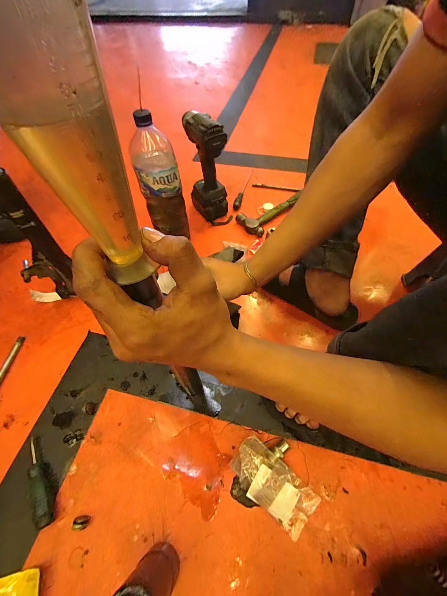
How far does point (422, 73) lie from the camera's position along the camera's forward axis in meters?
0.231

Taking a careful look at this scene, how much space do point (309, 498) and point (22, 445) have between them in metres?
0.502

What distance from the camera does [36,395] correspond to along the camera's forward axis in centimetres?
48.1

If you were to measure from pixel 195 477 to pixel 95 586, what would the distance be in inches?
7.04

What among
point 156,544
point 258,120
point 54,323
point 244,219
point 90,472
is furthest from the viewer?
point 258,120

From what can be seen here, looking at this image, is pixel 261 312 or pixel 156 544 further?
pixel 261 312

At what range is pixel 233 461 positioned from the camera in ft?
1.287

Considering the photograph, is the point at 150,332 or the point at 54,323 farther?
the point at 54,323

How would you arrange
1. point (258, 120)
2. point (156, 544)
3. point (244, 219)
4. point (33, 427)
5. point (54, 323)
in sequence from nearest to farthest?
point (156, 544) → point (33, 427) → point (54, 323) → point (244, 219) → point (258, 120)

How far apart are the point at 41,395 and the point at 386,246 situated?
90.5 centimetres

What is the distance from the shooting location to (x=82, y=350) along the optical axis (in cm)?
53.4

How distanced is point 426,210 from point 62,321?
2.608ft

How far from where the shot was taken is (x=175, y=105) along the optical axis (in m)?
1.377

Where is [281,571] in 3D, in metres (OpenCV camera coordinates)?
(0.082, 0.386, 0.341)

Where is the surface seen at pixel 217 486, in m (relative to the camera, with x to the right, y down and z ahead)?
(-0.010, 0.302, 0.387)

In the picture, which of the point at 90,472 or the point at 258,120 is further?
the point at 258,120

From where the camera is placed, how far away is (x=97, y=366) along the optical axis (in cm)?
51.5

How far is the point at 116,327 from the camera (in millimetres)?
147

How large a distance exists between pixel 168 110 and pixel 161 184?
1.193 m

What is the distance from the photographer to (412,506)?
39.9 centimetres

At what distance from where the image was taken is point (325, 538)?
1.183ft

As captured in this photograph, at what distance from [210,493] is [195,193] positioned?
2.322 ft

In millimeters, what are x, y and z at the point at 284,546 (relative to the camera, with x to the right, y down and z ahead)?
(88, 361, 352)
